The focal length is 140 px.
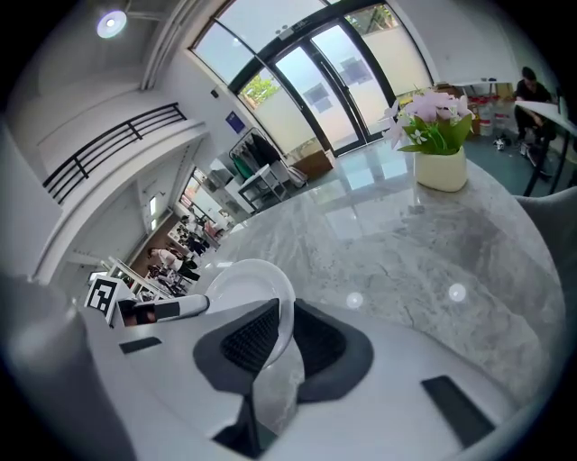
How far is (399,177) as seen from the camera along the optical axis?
0.945 ft

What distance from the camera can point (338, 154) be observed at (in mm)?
2566

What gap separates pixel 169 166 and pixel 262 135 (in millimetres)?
2884

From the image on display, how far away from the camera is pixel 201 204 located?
491.7cm

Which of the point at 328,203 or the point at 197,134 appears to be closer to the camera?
the point at 328,203

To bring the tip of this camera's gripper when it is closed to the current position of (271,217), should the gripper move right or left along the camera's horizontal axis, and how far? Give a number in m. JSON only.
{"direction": "left", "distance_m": 0.066}

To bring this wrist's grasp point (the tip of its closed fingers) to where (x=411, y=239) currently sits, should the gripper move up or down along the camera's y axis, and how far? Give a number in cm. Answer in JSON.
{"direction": "up", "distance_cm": 4.3}

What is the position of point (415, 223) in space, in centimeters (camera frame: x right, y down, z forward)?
(23.5, -2.0, 19.7)

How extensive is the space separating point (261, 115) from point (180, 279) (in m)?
5.119

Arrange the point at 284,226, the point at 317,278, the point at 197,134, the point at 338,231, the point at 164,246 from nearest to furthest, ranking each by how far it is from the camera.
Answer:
the point at 317,278 < the point at 338,231 < the point at 284,226 < the point at 197,134 < the point at 164,246

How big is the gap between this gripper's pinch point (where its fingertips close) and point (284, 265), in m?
0.241

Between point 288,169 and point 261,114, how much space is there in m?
1.413

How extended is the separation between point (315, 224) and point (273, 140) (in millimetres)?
3192

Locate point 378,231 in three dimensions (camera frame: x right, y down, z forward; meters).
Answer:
(0.179, -0.005, 0.242)

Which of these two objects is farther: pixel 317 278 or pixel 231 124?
pixel 231 124

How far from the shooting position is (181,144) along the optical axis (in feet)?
6.796

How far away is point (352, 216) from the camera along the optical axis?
312 mm

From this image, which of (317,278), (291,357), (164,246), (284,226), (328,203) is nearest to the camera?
(291,357)

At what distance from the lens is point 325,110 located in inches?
78.58

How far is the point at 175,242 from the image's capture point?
16.101ft

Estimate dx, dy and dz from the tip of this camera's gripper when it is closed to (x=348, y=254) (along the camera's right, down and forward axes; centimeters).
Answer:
(12.6, -1.3, 14.8)

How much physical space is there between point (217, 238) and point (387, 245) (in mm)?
5775

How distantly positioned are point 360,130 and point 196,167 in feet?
14.530

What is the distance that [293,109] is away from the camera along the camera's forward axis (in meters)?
2.138

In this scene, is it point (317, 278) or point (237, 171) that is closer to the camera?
point (317, 278)

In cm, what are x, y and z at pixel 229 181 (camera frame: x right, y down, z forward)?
(-147.9, -134.3, 317.1)

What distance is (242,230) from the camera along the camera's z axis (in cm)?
74.4
